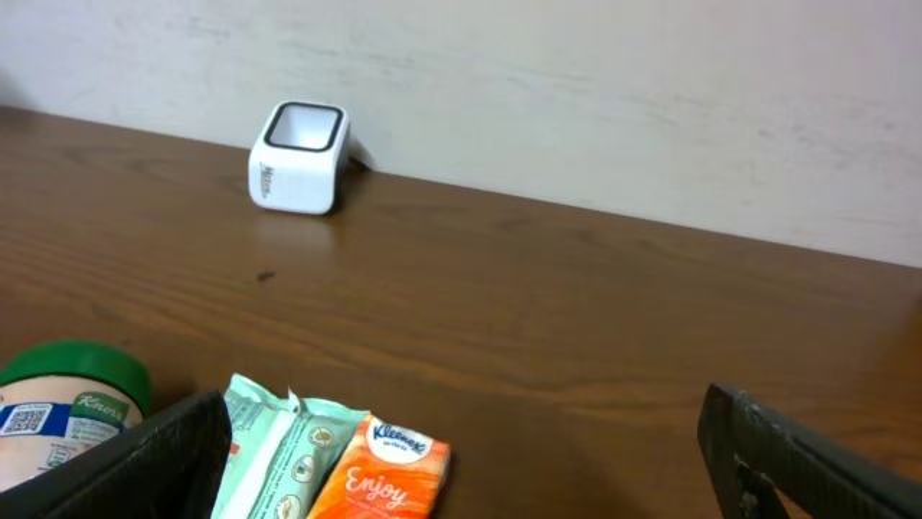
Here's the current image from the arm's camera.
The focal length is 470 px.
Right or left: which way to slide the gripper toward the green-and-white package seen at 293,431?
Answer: Confirmed: left.
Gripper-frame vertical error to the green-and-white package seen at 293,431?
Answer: It's 10.6 centimeters down in the gripper's frame.
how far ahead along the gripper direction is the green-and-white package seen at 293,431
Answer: 10.5 centimeters along the approach axis.
